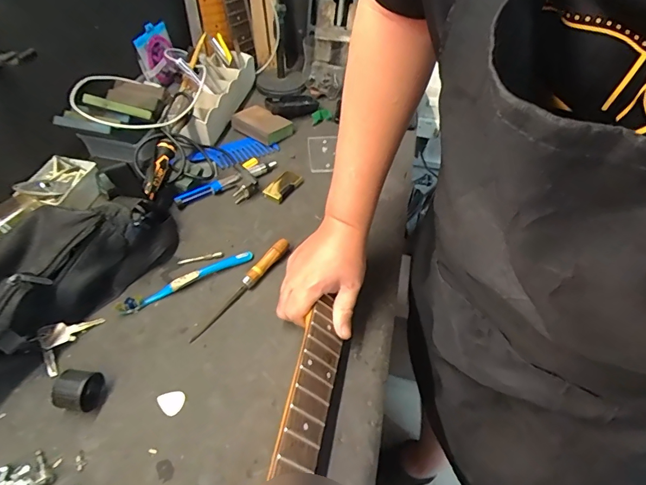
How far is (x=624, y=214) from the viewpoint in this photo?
0.164m

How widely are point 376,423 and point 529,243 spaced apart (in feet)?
1.059

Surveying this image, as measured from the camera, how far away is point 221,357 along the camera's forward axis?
0.500m

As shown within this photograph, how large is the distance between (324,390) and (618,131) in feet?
1.238

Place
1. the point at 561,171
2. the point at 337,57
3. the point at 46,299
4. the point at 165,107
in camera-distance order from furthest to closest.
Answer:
the point at 337,57 → the point at 165,107 → the point at 46,299 → the point at 561,171

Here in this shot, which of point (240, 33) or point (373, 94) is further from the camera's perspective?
point (240, 33)

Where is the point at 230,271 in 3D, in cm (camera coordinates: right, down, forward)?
(-13.3, 4.2, 58.5)

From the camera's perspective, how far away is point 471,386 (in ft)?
1.856

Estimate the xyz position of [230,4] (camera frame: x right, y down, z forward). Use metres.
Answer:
(-0.197, -0.508, 0.874)

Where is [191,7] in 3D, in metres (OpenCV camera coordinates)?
(-0.280, -0.497, 0.869)

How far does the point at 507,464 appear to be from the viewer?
510 millimetres

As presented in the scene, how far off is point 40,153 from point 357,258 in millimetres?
584

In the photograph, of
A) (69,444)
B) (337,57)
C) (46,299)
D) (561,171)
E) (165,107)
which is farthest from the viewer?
(337,57)

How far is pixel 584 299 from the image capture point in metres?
0.208

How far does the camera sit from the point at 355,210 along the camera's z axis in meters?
0.491

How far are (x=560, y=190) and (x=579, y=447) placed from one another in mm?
408

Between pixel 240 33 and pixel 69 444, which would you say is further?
pixel 240 33

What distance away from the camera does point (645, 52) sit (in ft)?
0.573

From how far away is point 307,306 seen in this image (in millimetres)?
482

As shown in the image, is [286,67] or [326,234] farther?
[286,67]

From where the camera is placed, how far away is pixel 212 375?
48.4cm

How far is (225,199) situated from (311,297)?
28.2cm

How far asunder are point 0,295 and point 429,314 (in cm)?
53.1
